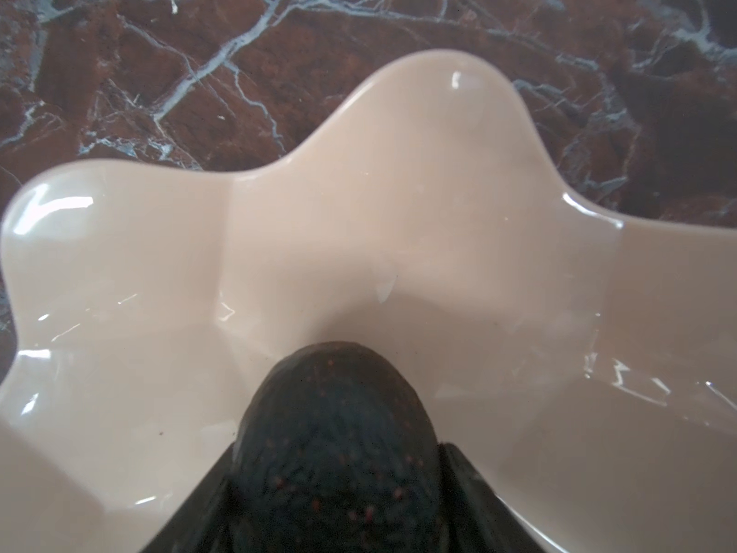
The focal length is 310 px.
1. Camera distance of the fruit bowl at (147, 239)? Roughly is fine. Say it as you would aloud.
Eight centimetres.
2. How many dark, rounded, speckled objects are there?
There is one.
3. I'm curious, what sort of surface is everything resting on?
A reddish-brown marble-look surface
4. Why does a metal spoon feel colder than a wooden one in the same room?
Metal conducts heat away from your hand faster than wood does.
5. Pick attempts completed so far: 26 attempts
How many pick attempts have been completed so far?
26 attempts
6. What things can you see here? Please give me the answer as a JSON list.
["dark rounded object with reddish specks", "glossy wavy-edged dish", "veined marble-look surface", "dark gripper fingers"]
